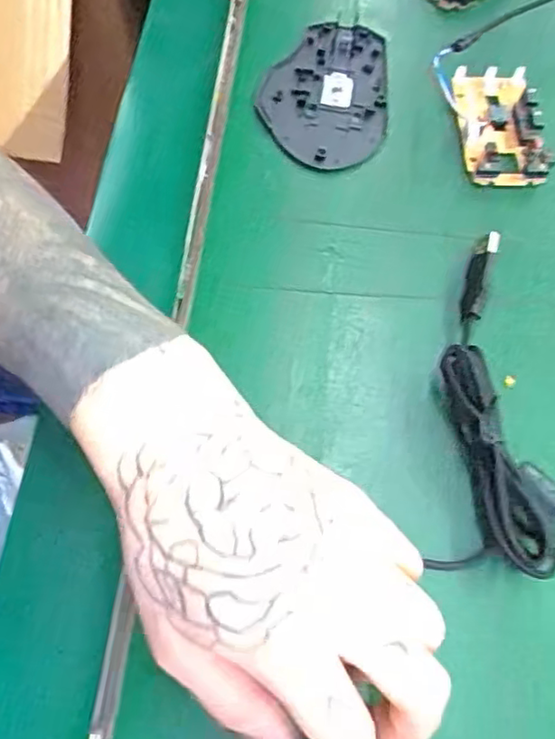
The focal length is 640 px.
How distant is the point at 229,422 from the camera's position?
0.699 ft

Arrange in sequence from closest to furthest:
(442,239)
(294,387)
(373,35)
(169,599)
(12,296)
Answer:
(169,599)
(12,296)
(294,387)
(442,239)
(373,35)

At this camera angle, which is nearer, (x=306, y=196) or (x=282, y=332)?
(x=282, y=332)

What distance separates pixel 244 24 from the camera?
0.408 meters

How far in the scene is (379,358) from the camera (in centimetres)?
30.8

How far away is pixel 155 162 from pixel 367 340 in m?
0.189

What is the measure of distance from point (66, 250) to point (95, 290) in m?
0.025

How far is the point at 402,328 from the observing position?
0.313 m

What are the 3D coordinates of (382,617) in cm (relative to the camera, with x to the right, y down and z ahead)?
(3.4, 8.0, 20.3)

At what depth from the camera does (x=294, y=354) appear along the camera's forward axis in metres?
0.305

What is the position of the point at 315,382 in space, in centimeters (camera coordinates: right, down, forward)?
(1.8, 0.6, 30.1)

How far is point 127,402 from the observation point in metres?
0.209

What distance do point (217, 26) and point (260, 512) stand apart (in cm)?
27.8

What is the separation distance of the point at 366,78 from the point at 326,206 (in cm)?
10.0

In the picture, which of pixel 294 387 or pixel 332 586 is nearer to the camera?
pixel 332 586

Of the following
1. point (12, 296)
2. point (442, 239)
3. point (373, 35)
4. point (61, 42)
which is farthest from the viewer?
point (61, 42)

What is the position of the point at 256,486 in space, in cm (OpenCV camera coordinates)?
(-0.7, 3.8, 20.4)

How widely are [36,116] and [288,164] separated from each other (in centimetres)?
22.1

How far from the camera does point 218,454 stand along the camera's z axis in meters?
0.206

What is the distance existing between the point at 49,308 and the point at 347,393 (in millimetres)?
141

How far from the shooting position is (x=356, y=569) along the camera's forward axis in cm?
20.7

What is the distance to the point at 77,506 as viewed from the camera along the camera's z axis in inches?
10.25

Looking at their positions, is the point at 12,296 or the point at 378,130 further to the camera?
the point at 378,130
